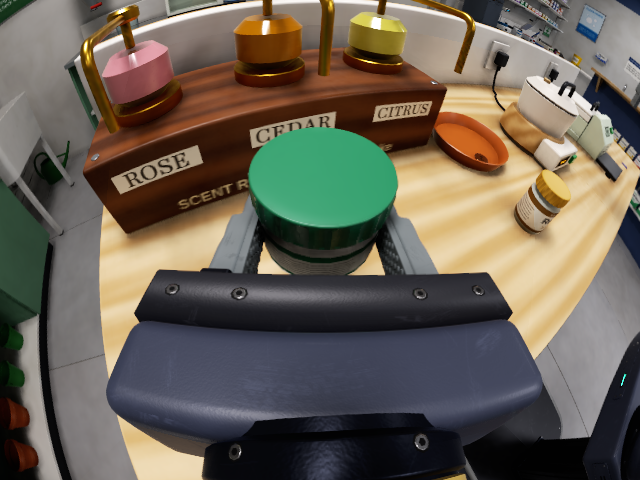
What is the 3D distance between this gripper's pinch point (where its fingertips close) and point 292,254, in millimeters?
47

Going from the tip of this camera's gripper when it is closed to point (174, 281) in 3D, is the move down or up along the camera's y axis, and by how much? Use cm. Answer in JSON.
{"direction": "down", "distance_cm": 3.3}

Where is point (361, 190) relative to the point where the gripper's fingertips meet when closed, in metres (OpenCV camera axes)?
(0.018, 0.000, -0.048)

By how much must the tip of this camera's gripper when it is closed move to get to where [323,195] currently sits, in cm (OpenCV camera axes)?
(0.2, 0.2, -5.1)

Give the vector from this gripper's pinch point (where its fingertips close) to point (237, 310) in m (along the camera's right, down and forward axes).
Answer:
(-0.021, 0.039, -0.096)

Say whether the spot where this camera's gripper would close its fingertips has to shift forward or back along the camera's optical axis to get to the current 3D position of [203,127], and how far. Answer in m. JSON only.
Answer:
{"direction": "forward", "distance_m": 0.047}

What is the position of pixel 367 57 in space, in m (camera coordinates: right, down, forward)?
(0.059, -0.225, 0.282)

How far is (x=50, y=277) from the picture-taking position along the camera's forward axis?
1065mm

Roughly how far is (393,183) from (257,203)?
60 mm

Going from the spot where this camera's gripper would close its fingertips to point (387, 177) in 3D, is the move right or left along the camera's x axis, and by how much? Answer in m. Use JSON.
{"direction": "right", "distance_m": 0.031}

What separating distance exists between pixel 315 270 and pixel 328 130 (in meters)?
0.074

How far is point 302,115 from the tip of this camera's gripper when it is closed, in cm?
13.1

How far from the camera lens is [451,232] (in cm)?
28.3

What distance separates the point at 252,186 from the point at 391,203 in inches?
2.41

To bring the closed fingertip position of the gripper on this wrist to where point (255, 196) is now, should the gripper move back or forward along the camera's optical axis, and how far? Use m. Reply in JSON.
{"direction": "back", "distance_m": 0.052}

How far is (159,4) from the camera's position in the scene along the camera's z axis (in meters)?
1.147

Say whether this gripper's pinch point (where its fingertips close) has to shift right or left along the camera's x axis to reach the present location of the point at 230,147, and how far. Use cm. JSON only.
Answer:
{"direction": "left", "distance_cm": 8.5}

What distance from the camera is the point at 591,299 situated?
117.8 cm

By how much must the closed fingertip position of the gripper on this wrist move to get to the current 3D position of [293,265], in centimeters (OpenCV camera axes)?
(-1.3, 3.4, -2.7)

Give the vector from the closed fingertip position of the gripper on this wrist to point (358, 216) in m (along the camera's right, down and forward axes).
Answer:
(0.015, 0.012, -0.056)
